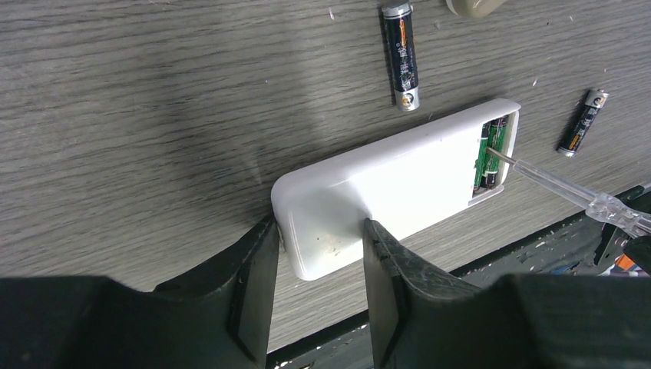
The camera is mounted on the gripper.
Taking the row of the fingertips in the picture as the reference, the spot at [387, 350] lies below it.
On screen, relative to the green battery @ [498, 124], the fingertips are lower.
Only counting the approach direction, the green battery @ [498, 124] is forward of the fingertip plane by 5 cm.
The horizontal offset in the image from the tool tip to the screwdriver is 12 cm to the right.
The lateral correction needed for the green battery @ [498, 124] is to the right.
